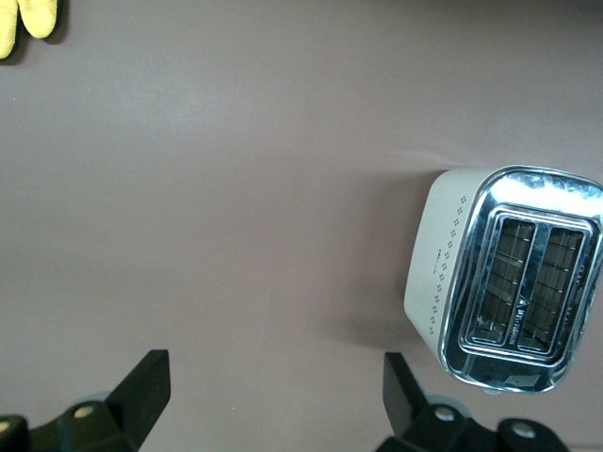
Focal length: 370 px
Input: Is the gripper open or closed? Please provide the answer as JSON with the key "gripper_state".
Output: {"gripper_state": "open"}
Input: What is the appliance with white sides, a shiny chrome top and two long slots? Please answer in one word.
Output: Toaster
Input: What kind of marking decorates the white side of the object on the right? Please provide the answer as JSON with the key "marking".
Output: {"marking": "small dark dotted motifs arranged in a line"}
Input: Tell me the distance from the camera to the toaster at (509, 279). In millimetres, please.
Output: 395 millimeters
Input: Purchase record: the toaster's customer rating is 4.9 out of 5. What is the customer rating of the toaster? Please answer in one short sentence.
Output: The toaster's customer rating is 4.9 out of 5.
